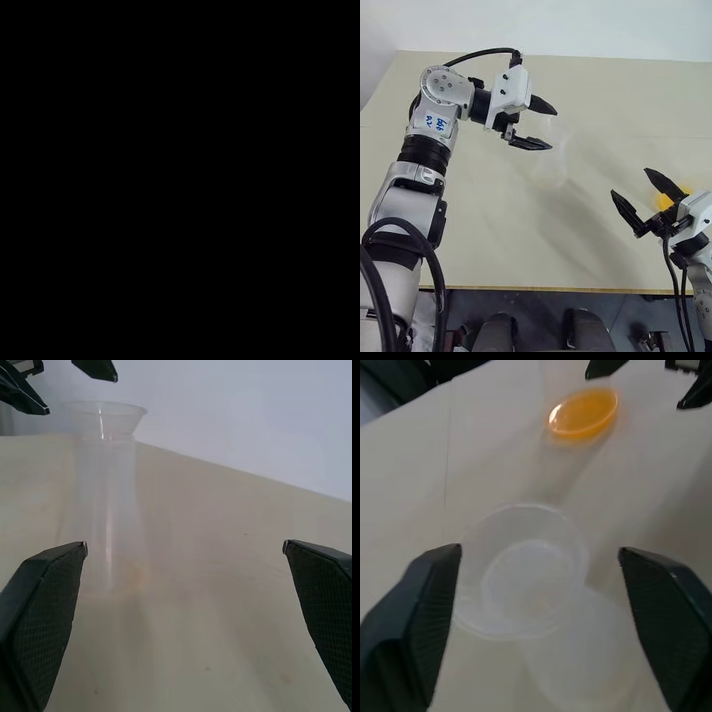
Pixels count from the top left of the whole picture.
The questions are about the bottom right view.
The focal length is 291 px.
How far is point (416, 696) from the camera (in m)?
0.065
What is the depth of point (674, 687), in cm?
6.8
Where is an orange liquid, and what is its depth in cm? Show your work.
Position in the image: (582, 413)
Opposite edges: (548, 423), (616, 406)
Apparent span = √((616 − 548)² + (423 − 406)²) = 70 px
Physical span ≈ 9.2 cm
Distance from the camera = focal length × physical span / apparent span = 291 × 9.2 / 70 = 38.2 cm
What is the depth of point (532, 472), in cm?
36.8
